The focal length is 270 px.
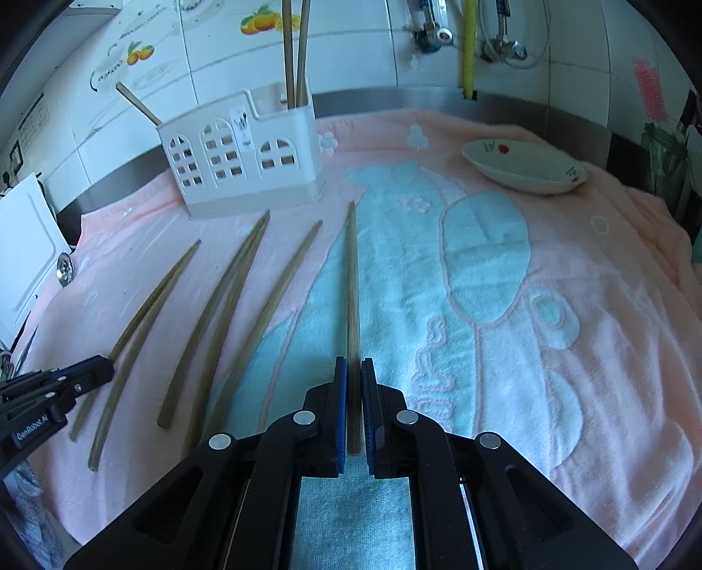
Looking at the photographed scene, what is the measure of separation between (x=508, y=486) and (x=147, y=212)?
1.784 feet

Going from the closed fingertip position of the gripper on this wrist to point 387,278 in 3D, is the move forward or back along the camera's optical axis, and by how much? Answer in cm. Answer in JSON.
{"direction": "forward", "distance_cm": 5.2}

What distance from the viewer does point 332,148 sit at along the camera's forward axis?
377 millimetres

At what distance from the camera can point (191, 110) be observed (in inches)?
7.93

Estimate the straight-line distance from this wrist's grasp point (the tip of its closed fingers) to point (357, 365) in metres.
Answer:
0.004

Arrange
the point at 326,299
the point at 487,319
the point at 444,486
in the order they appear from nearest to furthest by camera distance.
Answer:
the point at 444,486 → the point at 487,319 → the point at 326,299

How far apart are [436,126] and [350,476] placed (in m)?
0.452

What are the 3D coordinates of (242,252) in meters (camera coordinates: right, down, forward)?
(-0.097, -0.041, 0.228)

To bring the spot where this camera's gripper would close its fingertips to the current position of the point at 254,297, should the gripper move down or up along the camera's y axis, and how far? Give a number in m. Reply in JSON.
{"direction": "up", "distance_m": 0.037}

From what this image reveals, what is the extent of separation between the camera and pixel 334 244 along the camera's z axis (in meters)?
0.218

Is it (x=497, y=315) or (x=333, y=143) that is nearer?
(x=497, y=315)

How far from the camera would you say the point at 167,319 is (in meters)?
0.179

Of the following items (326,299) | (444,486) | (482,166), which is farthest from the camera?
(482,166)

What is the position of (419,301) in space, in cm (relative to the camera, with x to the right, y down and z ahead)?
(4.3, 0.2, 16.4)

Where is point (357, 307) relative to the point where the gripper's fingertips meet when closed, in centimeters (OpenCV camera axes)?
(0.4, -3.1, 3.5)

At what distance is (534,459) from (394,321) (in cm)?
11.0

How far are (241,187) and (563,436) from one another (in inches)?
13.91

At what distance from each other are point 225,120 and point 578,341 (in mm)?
354

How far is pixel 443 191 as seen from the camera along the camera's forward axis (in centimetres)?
27.3

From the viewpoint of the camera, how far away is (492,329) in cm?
14.2

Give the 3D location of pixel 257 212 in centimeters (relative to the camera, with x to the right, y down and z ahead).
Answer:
(-10.5, -9.8, 28.5)

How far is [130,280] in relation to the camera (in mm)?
232

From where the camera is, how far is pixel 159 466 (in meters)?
0.099

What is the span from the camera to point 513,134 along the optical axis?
12.96 inches

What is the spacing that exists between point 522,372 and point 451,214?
6.55 inches

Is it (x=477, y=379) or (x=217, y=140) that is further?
(x=217, y=140)

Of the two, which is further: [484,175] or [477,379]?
[484,175]
